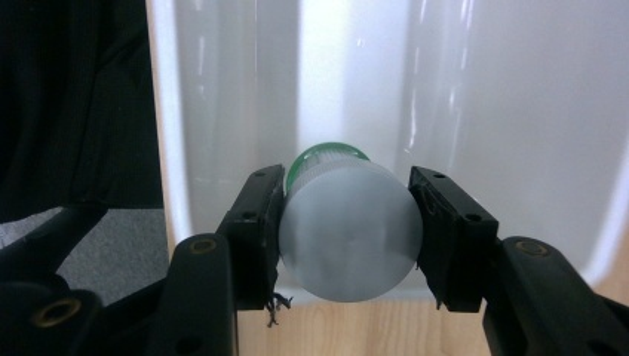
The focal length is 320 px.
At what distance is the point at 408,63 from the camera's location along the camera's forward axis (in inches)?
9.37

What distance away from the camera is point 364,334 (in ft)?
0.979

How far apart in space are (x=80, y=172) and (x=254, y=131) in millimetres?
179

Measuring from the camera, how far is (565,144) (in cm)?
25.7

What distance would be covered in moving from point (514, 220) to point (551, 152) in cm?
6.3

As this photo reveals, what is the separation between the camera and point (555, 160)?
0.260m

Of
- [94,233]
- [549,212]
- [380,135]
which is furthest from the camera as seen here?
[94,233]

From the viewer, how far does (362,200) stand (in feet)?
0.278

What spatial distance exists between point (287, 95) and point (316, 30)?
0.050m

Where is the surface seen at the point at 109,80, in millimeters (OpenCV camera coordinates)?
(-179, -84, 279)

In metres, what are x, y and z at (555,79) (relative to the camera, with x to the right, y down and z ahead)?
(0.184, -0.075, 0.243)

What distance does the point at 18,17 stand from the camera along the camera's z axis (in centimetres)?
23.8

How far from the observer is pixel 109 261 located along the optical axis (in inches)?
36.36

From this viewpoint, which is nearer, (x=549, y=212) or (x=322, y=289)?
(x=322, y=289)

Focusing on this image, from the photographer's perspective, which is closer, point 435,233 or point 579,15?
point 435,233

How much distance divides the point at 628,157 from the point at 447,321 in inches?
8.00

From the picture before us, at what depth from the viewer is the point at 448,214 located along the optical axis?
0.077 m
